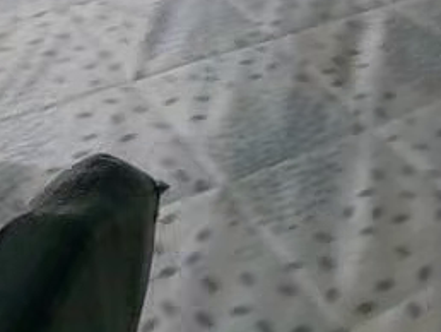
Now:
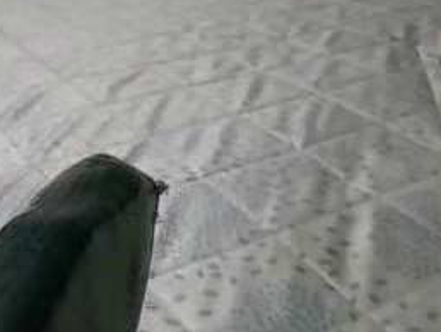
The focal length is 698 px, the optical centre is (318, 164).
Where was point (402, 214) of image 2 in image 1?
[417, 24]
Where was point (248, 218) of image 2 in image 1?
[247, 19]
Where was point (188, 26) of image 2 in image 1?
out of view
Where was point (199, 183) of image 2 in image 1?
out of view
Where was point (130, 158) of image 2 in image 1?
out of view
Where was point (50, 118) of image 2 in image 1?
out of view
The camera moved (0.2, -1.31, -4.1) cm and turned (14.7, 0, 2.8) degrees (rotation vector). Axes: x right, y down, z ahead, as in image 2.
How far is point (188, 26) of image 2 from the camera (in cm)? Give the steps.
In image 1: out of view, so can't triangulate
Estimated depth ≈ 96.9 cm
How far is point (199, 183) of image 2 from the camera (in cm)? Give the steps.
In image 1: out of view, so can't triangulate
Estimated depth ≈ 56.7 cm
